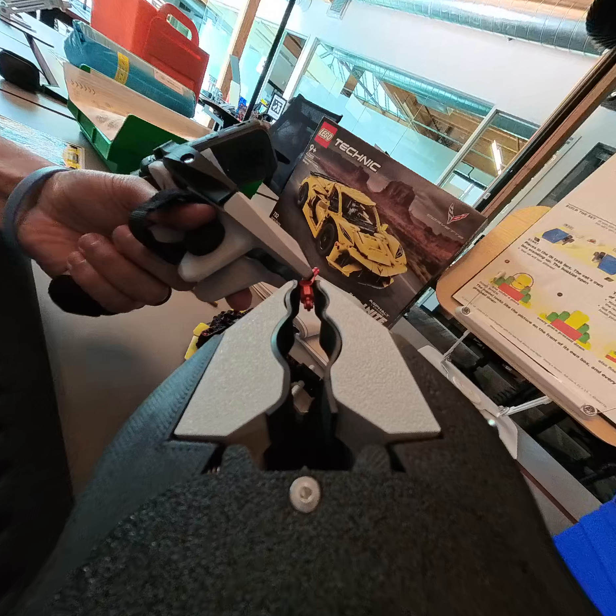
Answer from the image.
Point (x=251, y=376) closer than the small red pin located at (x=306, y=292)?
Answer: Yes.
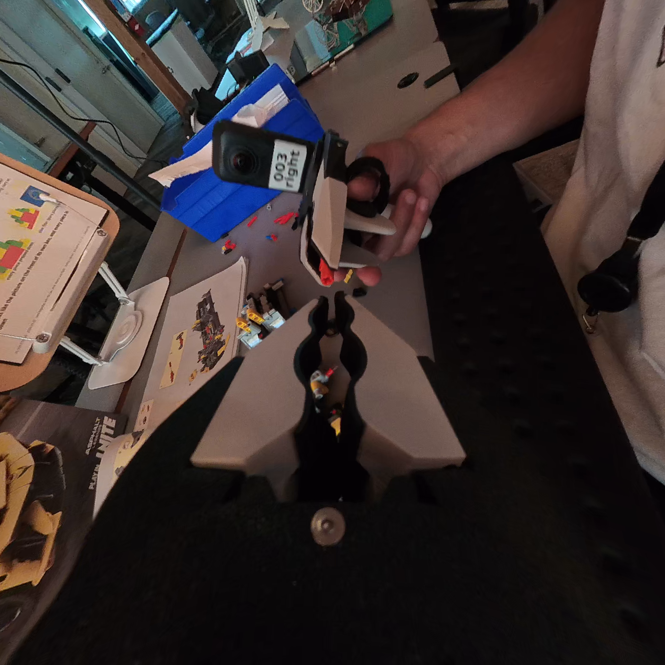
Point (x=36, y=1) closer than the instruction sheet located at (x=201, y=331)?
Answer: No.
